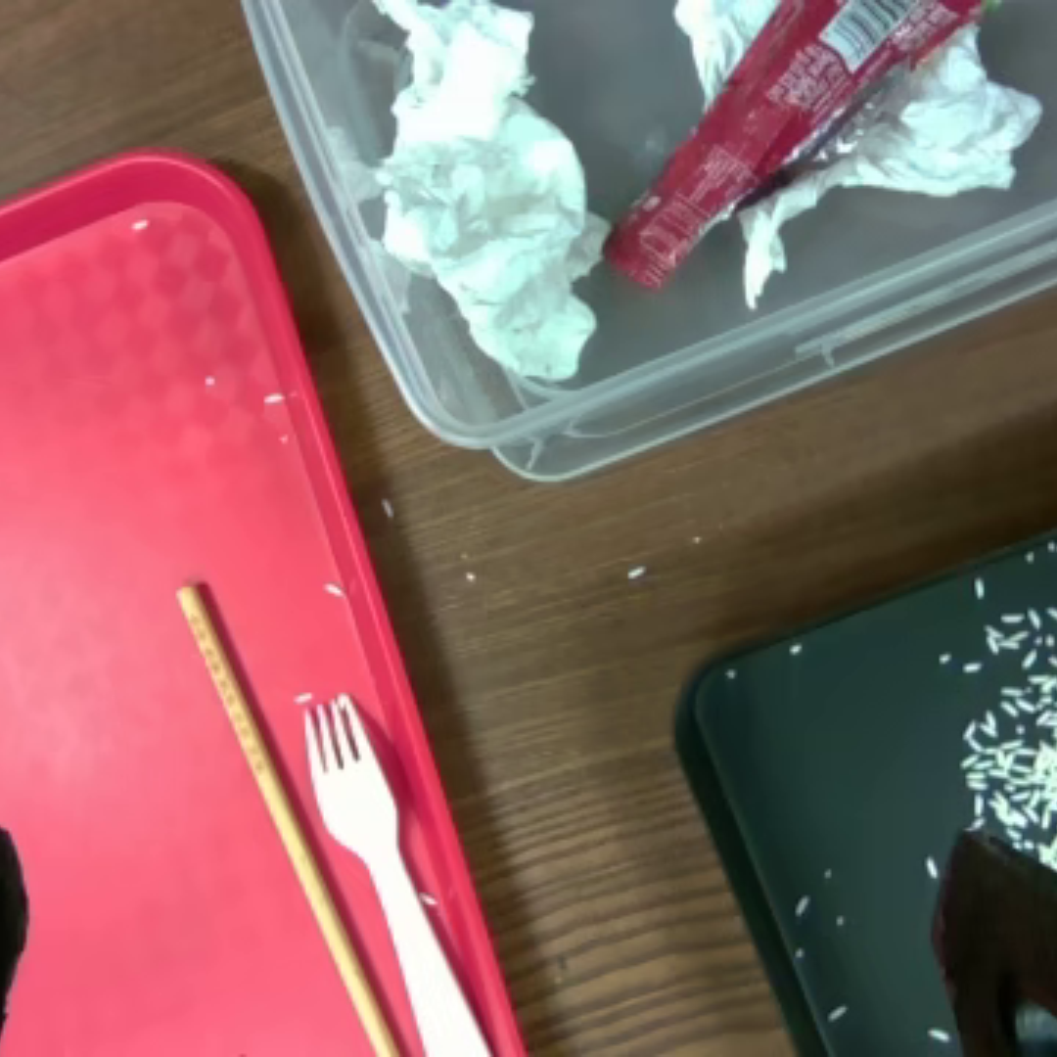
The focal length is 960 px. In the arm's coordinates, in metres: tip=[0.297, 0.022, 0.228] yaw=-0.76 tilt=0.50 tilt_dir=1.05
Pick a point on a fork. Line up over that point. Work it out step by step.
Fork: pixel (347, 776)
Going straight down, the gripper lands at: (570, 663)
Gap right in the image ≈ -0.077 m
Gap up in the image ≈ -0.040 m
Image right, in the arm's axes = (cos(yaw), sin(yaw)) = (cos(-0.76), sin(-0.76)) = (0.725, -0.689)
Image up, in the arm's axes = (-sin(yaw), cos(yaw)) = (0.689, 0.725)
Move = gap right * image right + gap up * image up = -0.077 * (0.725, -0.689) + (-0.040) * (0.689, 0.725) = (-0.083, 0.024) m
New position = tip + move = (0.297, 0.022) + (-0.083, 0.024) = (0.214, 0.046) m
Length of the move = sqrt((-0.083)^2 + 0.024^2) = 0.086 m
Lined up before moving (within 0.02 m)? 0.086 >= 0.02, so no
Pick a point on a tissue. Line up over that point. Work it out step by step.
Tissue: pixel (491, 230)
Going straight down, the gripper lands at: (570, 663)
Gap right in the image ≈ -0.023 m
Gap up in the image ≈ 0.136 m
Image right, in the arm's axes = (cos(yaw), sin(yaw)) = (cos(-0.76), sin(-0.76)) = (0.725, -0.689)
Image up, in the arm's axes = (-sin(yaw), cos(yaw)) = (0.689, 0.725)
Move = gap right * image right + gap up * image up = -0.023 * (0.725, -0.689) + 0.136 * (0.689, 0.725) = (0.077, 0.114) m
New position = tip + move = (0.297, 0.022) + (0.077, 0.114) = (0.374, 0.136) m
Length of the move = sqrt(0.077^2 + 0.114^2) = 0.138 m
Lined up before moving (within 0.02 m)? 0.138 >= 0.02, so no
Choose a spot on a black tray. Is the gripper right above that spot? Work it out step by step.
Black tray: pixel (823, 750)
Going straight down, the gripper lands at: (570, 663)
Gap right in the image ≈ 0.083 m
Gap up in the image ≈ -0.027 m
Image right, in the arm's axes = (cos(yaw), sin(yaw)) = (cos(-0.76), sin(-0.76)) = (0.725, -0.689)
Image up, in the arm's axes = (-sin(yaw), cos(yaw)) = (0.689, 0.725)
Move = gap right * image right + gap up * image up = 0.083 * (0.725, -0.689) + (-0.027) * (0.689, 0.725) = (0.042, -0.077) m
New position = tip + move = (0.297, 0.022) + (0.042, -0.077) = (0.339, -0.055) m
Length of the move = sqrt(0.042^2 + (-0.077)^2) = 0.088 m
Lined up (within 0.02 m)? 0.088 >= 0.02, so no
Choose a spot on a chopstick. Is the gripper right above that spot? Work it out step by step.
Chopstick: pixel (230, 691)
Going straight down, the gripper lands at: (570, 663)
Gap right in the image ≈ -0.122 m
Gap up in the image ≈ -0.012 m
Image right, in the arm's axes = (cos(yaw), sin(yaw)) = (cos(-0.76), sin(-0.76)) = (0.725, -0.689)
Image up, in the arm's axes = (-sin(yaw), cos(yaw)) = (0.689, 0.725)
Move = gap right * image right + gap up * image up = -0.122 * (0.725, -0.689) + (-0.012) * (0.689, 0.725) = (-0.097, 0.075) m
New position = tip + move = (0.297, 0.022) + (-0.097, 0.075) = (0.200, 0.097) m
Length of the move = sqrt((-0.097)^2 + 0.075^2) = 0.123 m
Lined up (within 0.02 m)? 0.123 >= 0.02, so no
